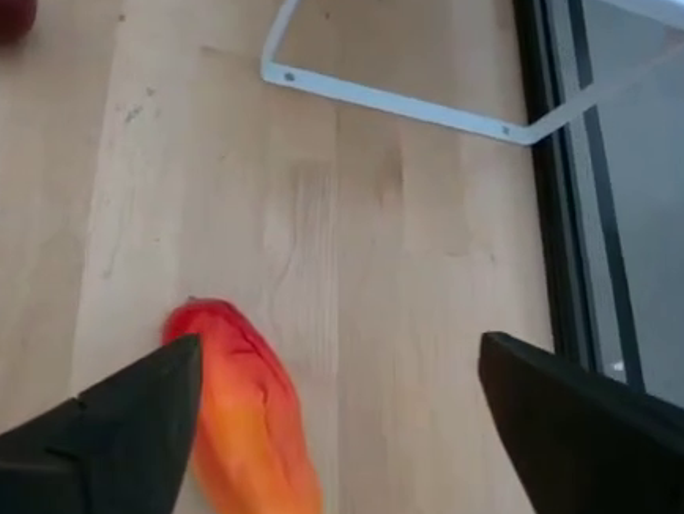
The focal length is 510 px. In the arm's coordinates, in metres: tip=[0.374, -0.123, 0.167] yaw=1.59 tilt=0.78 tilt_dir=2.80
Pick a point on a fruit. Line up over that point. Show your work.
Fruit: pixel (249, 434)
Spot straight below the gripper: (224, 403)
Offset right in the image ~ 0.012 m
Offset up in the image ~ -0.012 m
Image right, in the arm's axes = (cos(yaw), sin(yaw)) = (cos(1.59), sin(1.59)) = (-0.019, 1.000)
Image up, in the arm's axes = (-sin(yaw), cos(yaw)) = (-1.000, -0.019)
Move = offset right * image right + offset up * image up = 0.012 * (-0.019, 1.000) + (-0.012) * (-1.000, -0.019) = (0.012, 0.012) m
Goal = tip + move = (0.374, -0.123) + (0.012, 0.012) = (0.386, -0.111) m
Distance to move = sqrt(0.012**2 + 0.012**2) = 0.017 m
Lined up before moving (within 0.02 m)? 0.017 < 0.02, so yes
